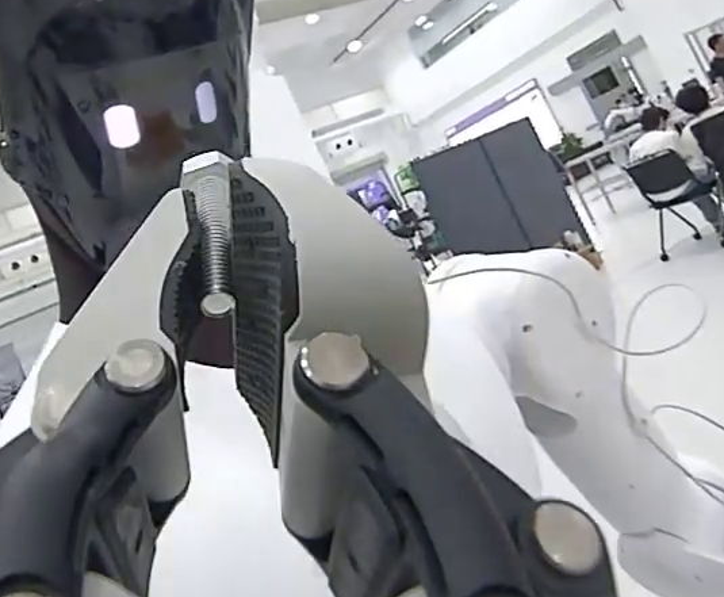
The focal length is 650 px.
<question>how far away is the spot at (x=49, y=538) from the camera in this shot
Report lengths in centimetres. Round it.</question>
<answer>The camera is 7 centimetres from the spot at (x=49, y=538).</answer>
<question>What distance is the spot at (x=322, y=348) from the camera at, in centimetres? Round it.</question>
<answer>About 9 centimetres.</answer>
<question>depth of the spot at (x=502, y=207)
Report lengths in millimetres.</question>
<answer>I'd say 4435 millimetres.</answer>
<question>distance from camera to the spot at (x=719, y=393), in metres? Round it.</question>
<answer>Roughly 3.10 metres from the viewpoint.</answer>
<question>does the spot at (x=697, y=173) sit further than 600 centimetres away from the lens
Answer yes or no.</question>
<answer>No.</answer>
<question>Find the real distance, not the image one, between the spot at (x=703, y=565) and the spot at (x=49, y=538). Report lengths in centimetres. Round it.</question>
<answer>It comes to 62 centimetres.</answer>
